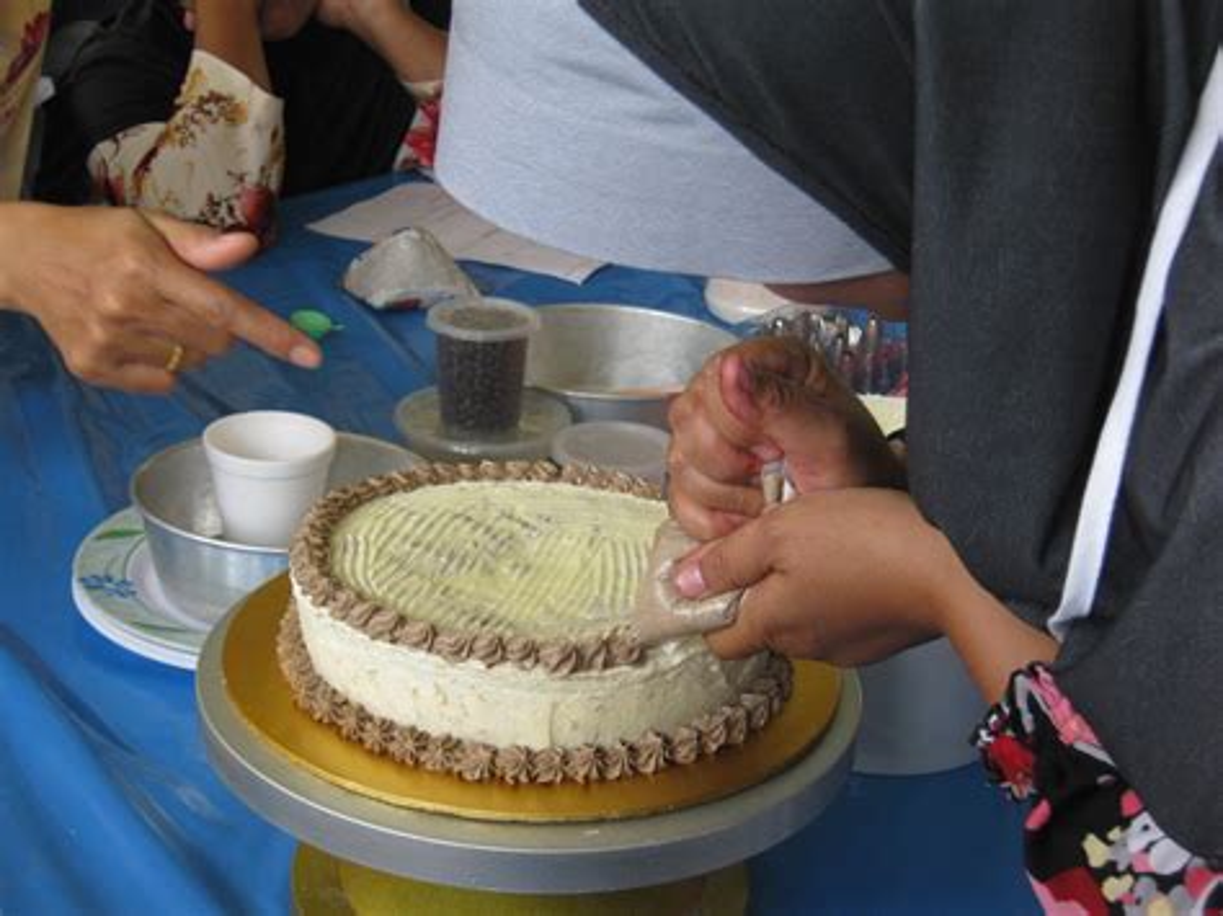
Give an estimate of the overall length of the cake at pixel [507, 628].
Estimated 0.23 metres.

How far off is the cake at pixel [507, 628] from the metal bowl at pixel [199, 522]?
Around 0.31 metres, point to point.

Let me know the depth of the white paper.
I'd estimate 1.99 metres.

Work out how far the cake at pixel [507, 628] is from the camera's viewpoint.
Its depth is about 1.11 metres.

